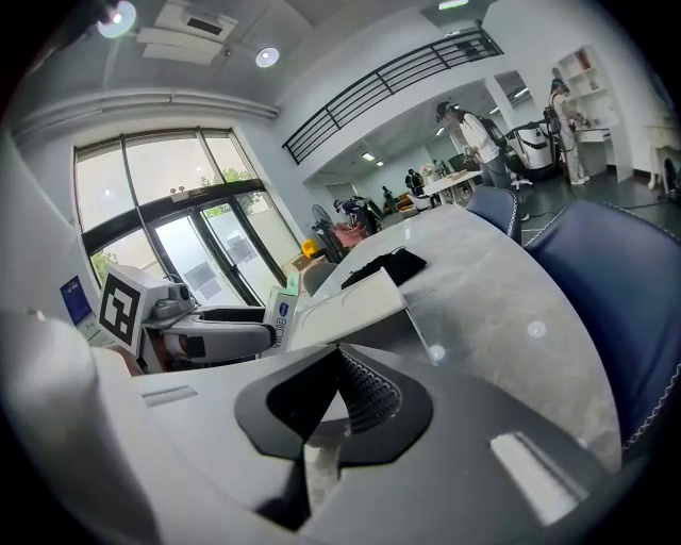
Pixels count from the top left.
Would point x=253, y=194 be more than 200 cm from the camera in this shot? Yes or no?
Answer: yes
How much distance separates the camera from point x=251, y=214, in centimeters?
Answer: around 299.0 cm
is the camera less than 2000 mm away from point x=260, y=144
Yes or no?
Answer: no
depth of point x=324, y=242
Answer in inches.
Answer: around 137.5 in
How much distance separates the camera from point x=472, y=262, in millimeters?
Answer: around 299 mm
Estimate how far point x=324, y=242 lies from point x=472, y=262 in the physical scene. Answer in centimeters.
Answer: around 330.9 cm
